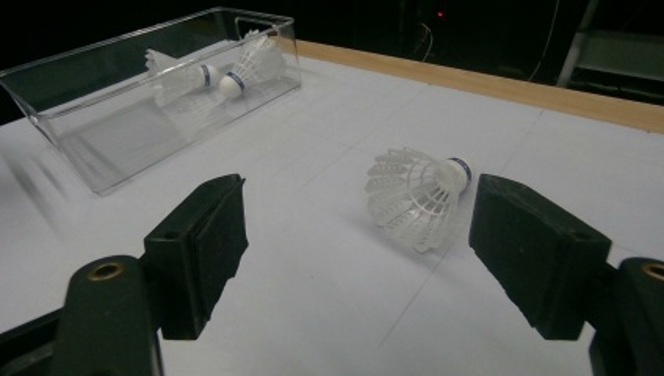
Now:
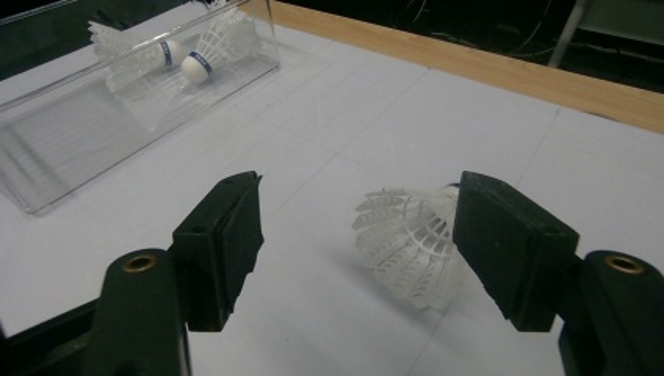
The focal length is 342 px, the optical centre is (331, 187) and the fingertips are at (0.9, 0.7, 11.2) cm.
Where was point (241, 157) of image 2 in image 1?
[270, 152]
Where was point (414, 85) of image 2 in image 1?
[417, 97]
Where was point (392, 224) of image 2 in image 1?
[398, 191]
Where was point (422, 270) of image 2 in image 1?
[424, 226]
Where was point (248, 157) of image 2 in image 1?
[275, 152]
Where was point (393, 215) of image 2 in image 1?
[399, 183]
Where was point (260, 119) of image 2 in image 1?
[285, 125]
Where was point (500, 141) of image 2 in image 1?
[490, 136]
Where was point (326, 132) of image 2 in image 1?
[342, 132]
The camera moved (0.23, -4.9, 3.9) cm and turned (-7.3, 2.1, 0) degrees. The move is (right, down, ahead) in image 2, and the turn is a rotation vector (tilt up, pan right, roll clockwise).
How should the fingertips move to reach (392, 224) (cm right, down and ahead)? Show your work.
In image 1: (398, 191)
Lens distortion: small
Corrected for the turn = (398, 191) rotated by (7.3, -2.1, 0) degrees = (385, 147)
Disparity in y = 147 - 224 = -77 px
Pixels from centre = 147 - 187 = -40 px
Depth = (focal length * move down - pixels from centre * move ahead) / disparity = (342 * (-4.9) - (-40) * 3.9) / (-77) = (-1675.8 - (-156)) / (-77) = -1519.8 / (-77) = 19.7 cm
Right of the camera = (x - centre x) * depth / focal length = (392 - 331) * 19.7 / 342 = 3.5 cm
Down from the camera = (y - centre y) * depth / focal length = (224 - 187) * 19.7 / 342 = 2.1 cm
From the fingertips = (right, down, depth) - fingertips = (3.5, 2.1, 19.7) - (0.9, 0.7, 11.2) = (2.6, 1.4, 8.5) cm
Between the fingers? no
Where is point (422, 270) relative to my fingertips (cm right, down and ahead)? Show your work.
In image 1: (424, 226)
Lens distortion: small
Corrected for the turn = (424, 226) rotated by (7.3, -2.1, 0) degrees = (410, 182)
Disparity in y = 182 - 270 = -88 px
Pixels from centre = 182 - 187 = -5 px
Depth = (focal length * move down - pixels from centre * move ahead) / disparity = (342 * (-4.9) - (-5) * 3.9) / (-88) = (-1675.8 - (-19.5)) / (-88) = -1656.3 / (-88) = 18.8 cm
Right of the camera = (x - centre x) * depth / focal length = (422 - 331) * 18.8 / 342 = 5.0 cm
Down from the camera = (y - centre y) * depth / focal length = (270 - 187) * 18.8 / 342 = 4.6 cm
From the fingertips = (right, down, depth) - fingertips = (5.0, 4.6, 18.8) - (0.9, 0.7, 11.2) = (4.1, 3.9, 7.6) cm
Between the fingers? no
